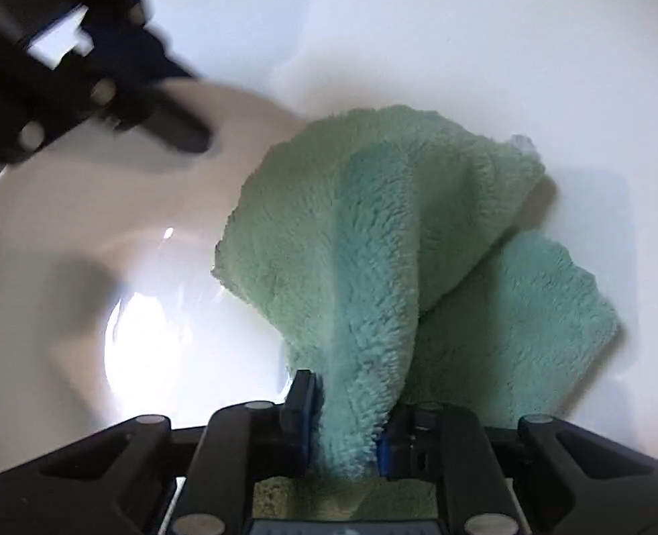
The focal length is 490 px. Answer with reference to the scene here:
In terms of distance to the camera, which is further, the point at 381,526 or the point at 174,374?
the point at 174,374

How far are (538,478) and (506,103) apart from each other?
199mm

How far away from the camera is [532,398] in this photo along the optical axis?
16.2cm

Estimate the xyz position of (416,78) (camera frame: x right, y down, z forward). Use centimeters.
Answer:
(4.3, -9.5, 23.6)

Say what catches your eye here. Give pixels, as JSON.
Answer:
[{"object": "white bowl", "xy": [45, 300]}, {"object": "green cloth", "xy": [379, 260]}]

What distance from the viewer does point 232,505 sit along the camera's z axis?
0.06m

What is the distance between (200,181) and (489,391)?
0.498 feet

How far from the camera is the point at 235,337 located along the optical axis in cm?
20.6

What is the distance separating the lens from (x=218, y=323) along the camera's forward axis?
209mm

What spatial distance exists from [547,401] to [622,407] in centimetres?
5.5

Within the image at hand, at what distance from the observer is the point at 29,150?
140 mm

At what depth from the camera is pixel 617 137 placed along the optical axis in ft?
0.71

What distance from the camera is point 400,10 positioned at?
25.0 centimetres

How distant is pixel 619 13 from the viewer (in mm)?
236

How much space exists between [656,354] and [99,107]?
246 millimetres

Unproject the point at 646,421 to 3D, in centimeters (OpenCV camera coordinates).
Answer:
(13.9, 6.7, 17.9)

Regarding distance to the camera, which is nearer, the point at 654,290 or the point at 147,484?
the point at 147,484
